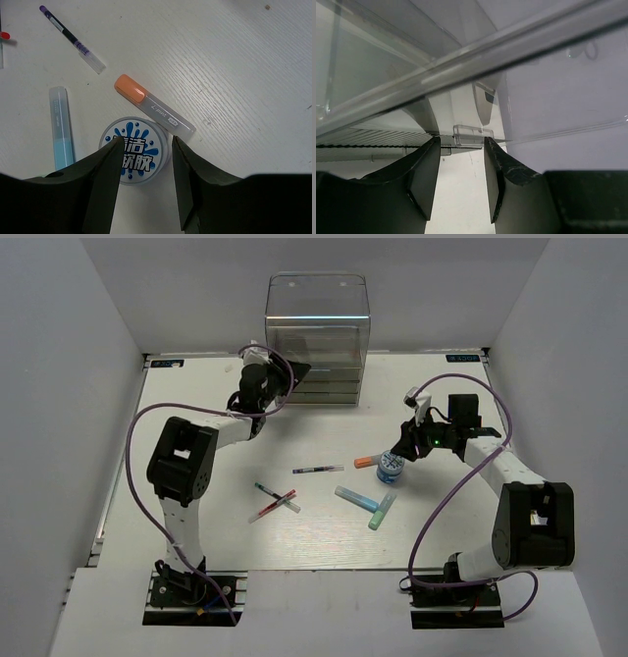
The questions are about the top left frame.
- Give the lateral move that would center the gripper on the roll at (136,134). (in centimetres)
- 1.2 cm to the left.
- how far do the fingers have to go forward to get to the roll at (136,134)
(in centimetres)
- 1.9 cm.
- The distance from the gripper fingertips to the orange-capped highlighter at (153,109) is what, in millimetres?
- 90 mm.
